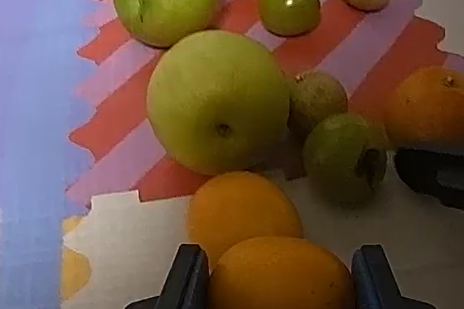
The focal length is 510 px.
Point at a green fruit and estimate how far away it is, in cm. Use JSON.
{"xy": [218, 95], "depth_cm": 15.7}
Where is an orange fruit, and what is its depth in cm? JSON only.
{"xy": [282, 297], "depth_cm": 10.2}
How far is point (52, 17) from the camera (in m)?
0.25
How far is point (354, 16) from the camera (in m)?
0.26
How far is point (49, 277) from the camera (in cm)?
15.2
